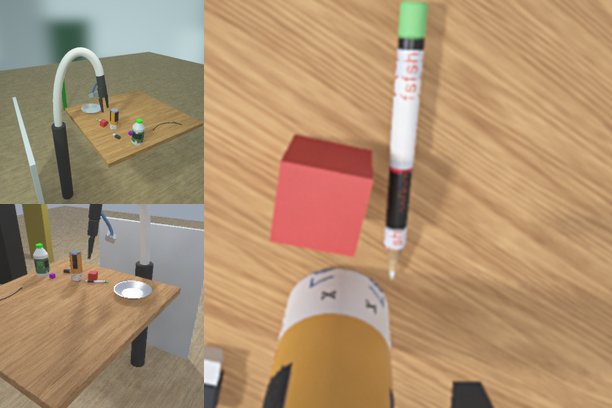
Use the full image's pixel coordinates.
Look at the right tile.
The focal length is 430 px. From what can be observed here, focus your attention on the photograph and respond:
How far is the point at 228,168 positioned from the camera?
19.2cm

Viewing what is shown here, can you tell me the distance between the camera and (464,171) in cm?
20.4

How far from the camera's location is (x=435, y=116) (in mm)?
191

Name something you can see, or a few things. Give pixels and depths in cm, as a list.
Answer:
- block (321,195): 16.4 cm
- can (328,397): 14.5 cm
- pen (404,125): 18.1 cm
- plug (205,383): 23.1 cm

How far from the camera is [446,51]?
18.0 centimetres

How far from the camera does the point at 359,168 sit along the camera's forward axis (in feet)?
0.56

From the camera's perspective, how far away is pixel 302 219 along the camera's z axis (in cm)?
16.8

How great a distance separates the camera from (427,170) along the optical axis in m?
0.20

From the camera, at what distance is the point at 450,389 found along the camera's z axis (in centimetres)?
26.4
